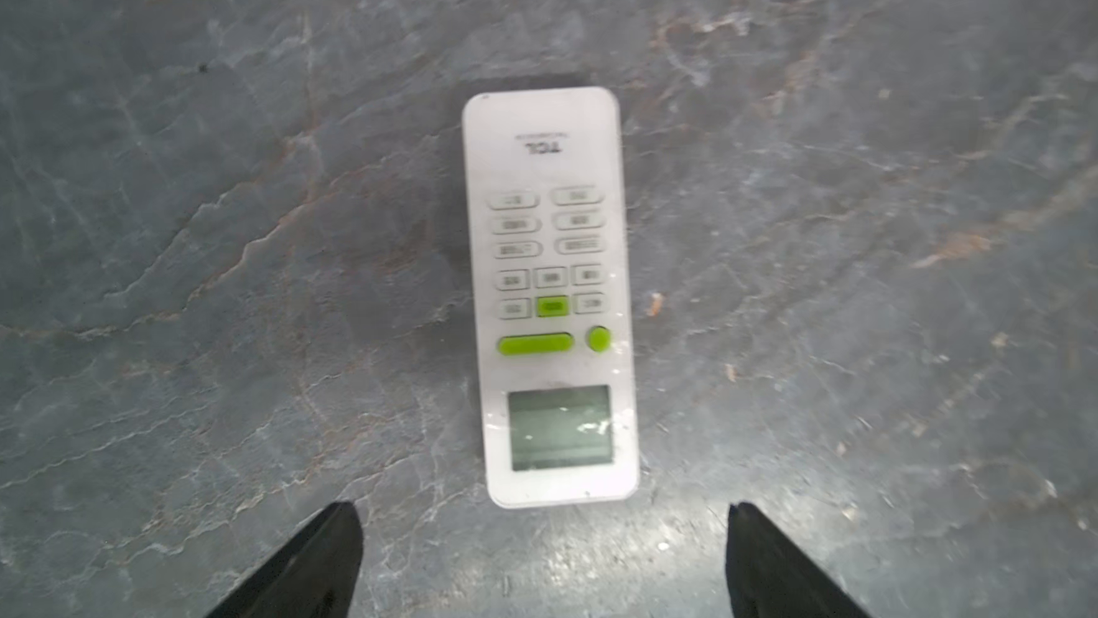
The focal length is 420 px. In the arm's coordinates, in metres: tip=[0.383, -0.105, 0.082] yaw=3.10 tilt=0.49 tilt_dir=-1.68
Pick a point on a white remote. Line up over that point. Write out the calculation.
White remote: at (548, 292)
Spot straight below the gripper: (528, 446)
Offset right in the image ≈ 0.007 m
Offset up in the image ≈ 0.052 m
Image right, in the arm's axes = (cos(yaw), sin(yaw)) = (cos(3.10), sin(3.10)) = (-0.999, 0.042)
Image up, in the arm's axes = (-sin(yaw), cos(yaw)) = (-0.042, -0.999)
Move = offset right × image right + offset up × image up = 0.007 × (-0.999, 0.042) + 0.052 × (-0.042, -0.999) = (-0.009, -0.052) m
New position = tip + move = (0.383, -0.105) + (-0.009, -0.052) = (0.374, -0.157) m
Distance to move = √((-0.009)² + (-0.052)²) = 0.053 m
Already lined up (within 0.02 m)? 0.053 ≥ 0.02, so no
